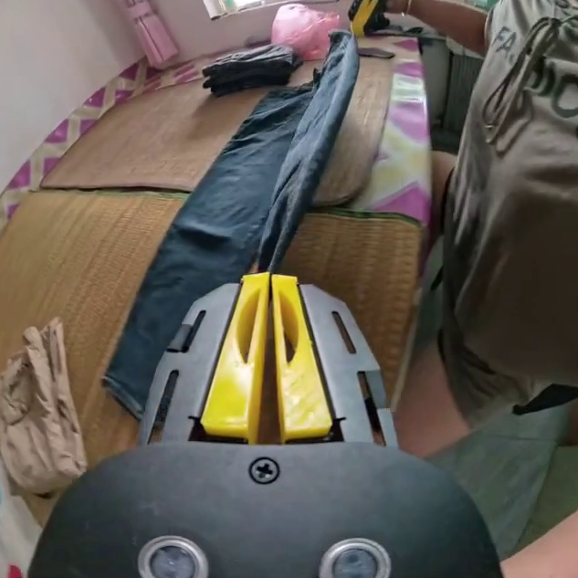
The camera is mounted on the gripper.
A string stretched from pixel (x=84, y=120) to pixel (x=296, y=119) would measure 173.0 cm.
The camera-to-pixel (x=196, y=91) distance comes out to 95.5 cm.
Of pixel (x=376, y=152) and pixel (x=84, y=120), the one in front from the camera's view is pixel (x=376, y=152).
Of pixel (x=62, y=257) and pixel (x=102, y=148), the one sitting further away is pixel (x=102, y=148).
